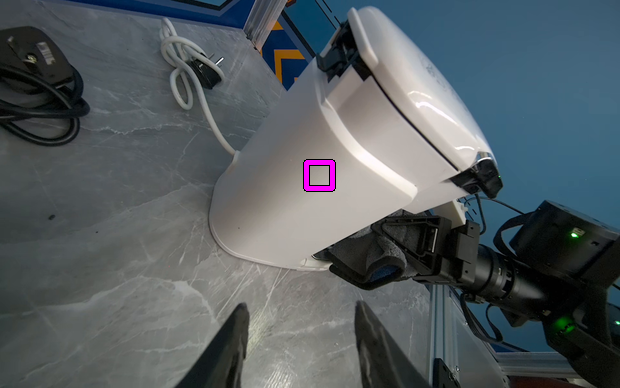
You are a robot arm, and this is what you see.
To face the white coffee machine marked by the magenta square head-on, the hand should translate 1.1 centimetres to the right and 2.8 centimetres up.
